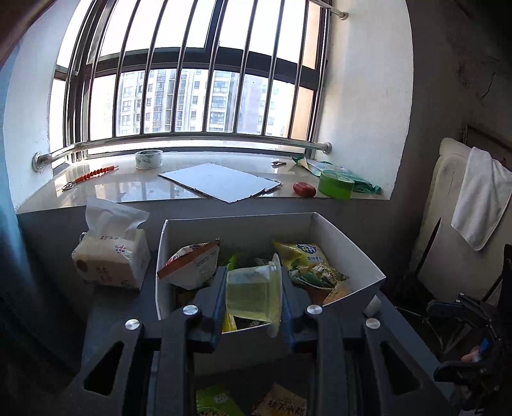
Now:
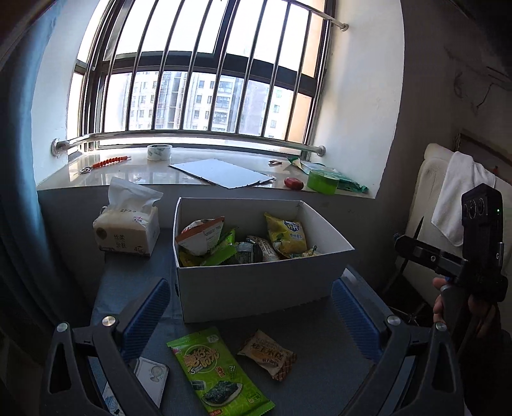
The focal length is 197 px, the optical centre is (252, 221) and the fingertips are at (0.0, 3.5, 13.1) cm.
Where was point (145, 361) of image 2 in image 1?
out of view
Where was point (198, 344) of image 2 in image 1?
[204, 406]
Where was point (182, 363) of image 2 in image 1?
out of view
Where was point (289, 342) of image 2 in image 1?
[310, 390]
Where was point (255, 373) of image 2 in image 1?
out of view
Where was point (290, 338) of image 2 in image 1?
[309, 384]
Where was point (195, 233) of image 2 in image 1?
[184, 264]
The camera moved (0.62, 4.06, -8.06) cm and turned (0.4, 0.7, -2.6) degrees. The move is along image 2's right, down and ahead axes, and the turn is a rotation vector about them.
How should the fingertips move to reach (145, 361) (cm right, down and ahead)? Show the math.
Match in image 1: out of view, so can't triangulate
Depth by eye ≈ 17.9 cm
Right of the camera ≈ -13.9 cm
Down from the camera ≈ 18.2 cm
Offset = (right, down, depth) - fingertips = (-13.9, 18.2, 17.9) - (0.0, 3.5, 13.1) = (-13.9, 14.7, 4.8) cm
Between the fingers? no
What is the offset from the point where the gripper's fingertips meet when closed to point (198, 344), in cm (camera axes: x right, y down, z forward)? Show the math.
Match in image 1: (204, 406)
Lens distortion: too large to triangulate
Depth by eye ≈ 22.3 cm
Right of the camera ≈ -7.3 cm
Down from the camera ≈ 16.6 cm
Offset = (right, down, depth) - fingertips = (-7.3, 16.6, 22.3) - (0.0, 3.5, 13.1) = (-7.3, 13.1, 9.2) cm
Between the fingers? no
